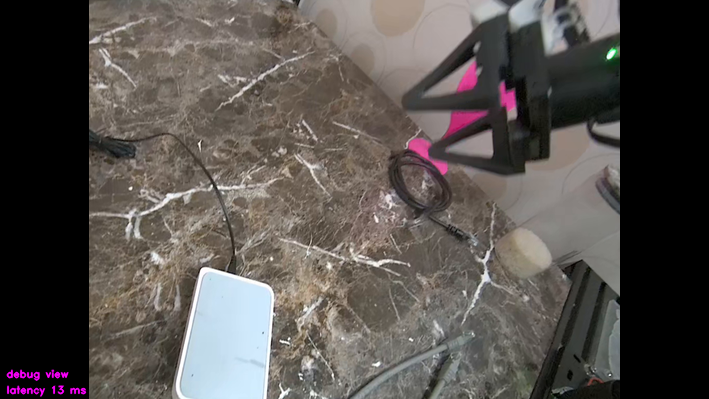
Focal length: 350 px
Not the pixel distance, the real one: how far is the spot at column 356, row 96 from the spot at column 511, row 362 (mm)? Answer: Looks like 429 millimeters.
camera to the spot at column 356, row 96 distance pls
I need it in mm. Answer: It's about 637 millimeters away.
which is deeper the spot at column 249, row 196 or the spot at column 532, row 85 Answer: I think the spot at column 249, row 196.
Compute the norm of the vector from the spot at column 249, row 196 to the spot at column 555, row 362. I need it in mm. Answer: Just about 424 millimeters.
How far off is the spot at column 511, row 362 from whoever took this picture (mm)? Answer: The camera is 453 millimeters from the spot at column 511, row 362.
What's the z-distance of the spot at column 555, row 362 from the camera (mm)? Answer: 493 millimeters or so.
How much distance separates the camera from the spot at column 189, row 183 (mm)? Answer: Around 344 millimeters.
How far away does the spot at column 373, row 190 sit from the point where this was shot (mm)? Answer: The camera is 506 millimeters from the spot at column 373, row 190.
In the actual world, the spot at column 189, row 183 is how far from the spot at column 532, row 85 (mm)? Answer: Best guess: 304 millimeters.
